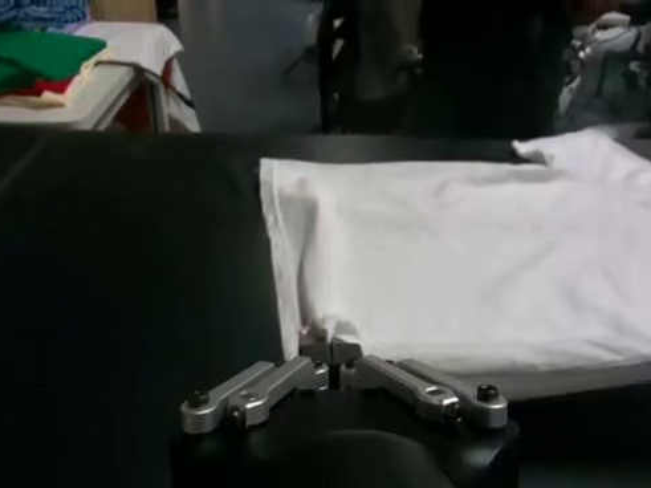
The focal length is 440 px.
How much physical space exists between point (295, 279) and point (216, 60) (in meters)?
3.440

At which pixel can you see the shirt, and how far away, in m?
[484,251], 0.419 m

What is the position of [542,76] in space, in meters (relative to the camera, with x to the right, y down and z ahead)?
(0.524, -0.404, 1.061)

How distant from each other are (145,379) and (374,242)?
0.231 meters

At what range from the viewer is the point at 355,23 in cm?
144.6

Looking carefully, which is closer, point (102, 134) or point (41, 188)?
point (41, 188)

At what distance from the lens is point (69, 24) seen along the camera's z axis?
921 millimetres

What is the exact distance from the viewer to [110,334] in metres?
0.326

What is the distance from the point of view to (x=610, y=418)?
29.9 centimetres

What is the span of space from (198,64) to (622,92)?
10.137 feet

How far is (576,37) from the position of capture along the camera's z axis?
1863mm

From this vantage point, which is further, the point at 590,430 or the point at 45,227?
the point at 45,227

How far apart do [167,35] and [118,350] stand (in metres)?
0.935

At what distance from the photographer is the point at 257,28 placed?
161.89 inches

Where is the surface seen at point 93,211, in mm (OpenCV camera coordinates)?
(-240, -33, 440)

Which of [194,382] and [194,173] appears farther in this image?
[194,173]

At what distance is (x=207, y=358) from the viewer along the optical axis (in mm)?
315

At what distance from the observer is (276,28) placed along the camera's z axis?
4.128 meters
